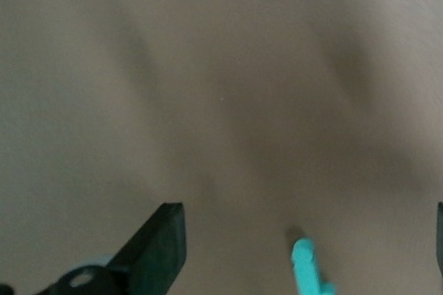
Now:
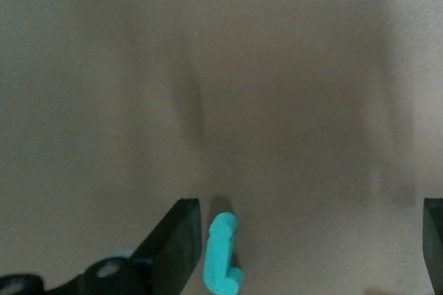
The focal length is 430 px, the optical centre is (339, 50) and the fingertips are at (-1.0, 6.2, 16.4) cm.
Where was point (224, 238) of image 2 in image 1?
[307, 260]
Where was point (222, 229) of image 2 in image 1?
[303, 254]
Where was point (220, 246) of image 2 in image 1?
[306, 269]
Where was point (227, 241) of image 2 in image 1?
[310, 262]
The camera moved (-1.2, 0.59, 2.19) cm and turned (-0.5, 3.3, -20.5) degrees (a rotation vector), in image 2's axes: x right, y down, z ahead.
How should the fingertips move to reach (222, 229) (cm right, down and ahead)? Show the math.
Same point in image 1: (303, 254)
Lens distortion: small
Without the rotation = (303, 254) rotated by (0.5, -3.3, 20.5) degrees = (209, 222)
Disparity in x = 209 − 222 = -13 px
Pixels from centre = 209 − 339 = -130 px
Depth = (focal length × move right − pixels from centre × move ahead) ÷ disparity = (430 × (-1.2) − (-130) × 2.19) ÷ (-13) = (-516 − (-284.7)) ÷ (-13) = -231.3 ÷ (-13) = 17.8 cm
Right of the camera = (x − centre x) × depth ÷ focal length = (222 − 339) × 17.8 ÷ 430 = -4.8 cm
Down from the camera = (y − centre y) × depth ÷ focal length = (229 − 50) × 17.8 ÷ 430 = 7.4 cm
Offset = (right, down, depth) − fingertips = (-4.8, 7.4, 17.8) − (-1.0, 6.2, 16.4) = (-3.8, 1.2, 1.4) cm
Would the fingertips close on that exact spot? maybe
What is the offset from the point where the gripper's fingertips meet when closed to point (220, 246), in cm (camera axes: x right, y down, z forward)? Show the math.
Same point in image 1: (306, 269)
Lens distortion: small
Without the rotation = (306, 269) rotated by (0.5, -3.3, 20.5) degrees = (207, 237)
Disparity in x = 207 − 220 = -13 px
Pixels from centre = 207 − 339 = -132 px
Depth = (focal length × move right − pixels from centre × move ahead) ÷ disparity = (430 × (-1.2) − (-132) × 2.19) ÷ (-13) = (-516 − (-289.08)) ÷ (-13) = -226.92 ÷ (-13) = 17.5 cm
Right of the camera = (x − centre x) × depth ÷ focal length = (220 − 339) × 17.5 ÷ 430 = -4.8 cm
Down from the camera = (y − centre y) × depth ÷ focal length = (246 − 50) × 17.5 ÷ 430 = 8.0 cm
Offset = (right, down, depth) − fingertips = (-4.8, 8.0, 17.5) − (-1.0, 6.2, 16.4) = (-3.8, 1.8, 1.1) cm
Would the fingertips close on that exact spot? no
